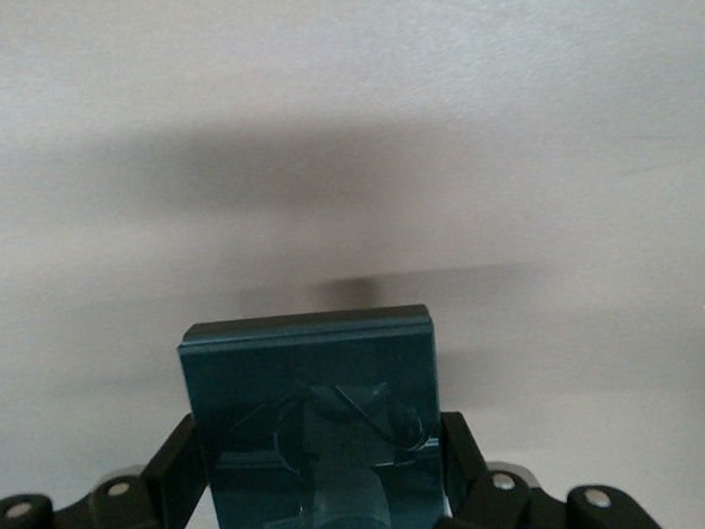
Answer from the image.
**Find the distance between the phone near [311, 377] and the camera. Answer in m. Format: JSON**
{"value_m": 0.128}

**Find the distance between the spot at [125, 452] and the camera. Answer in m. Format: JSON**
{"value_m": 0.210}

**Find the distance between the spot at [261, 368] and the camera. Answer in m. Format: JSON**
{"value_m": 0.128}

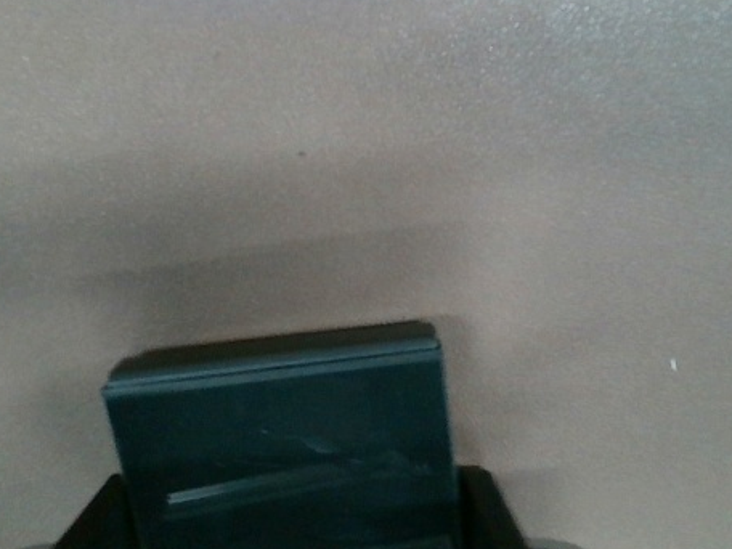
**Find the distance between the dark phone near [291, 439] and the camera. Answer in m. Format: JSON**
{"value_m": 0.129}

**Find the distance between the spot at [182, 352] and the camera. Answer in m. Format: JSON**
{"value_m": 0.138}

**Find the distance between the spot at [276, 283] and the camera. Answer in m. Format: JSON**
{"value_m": 0.138}

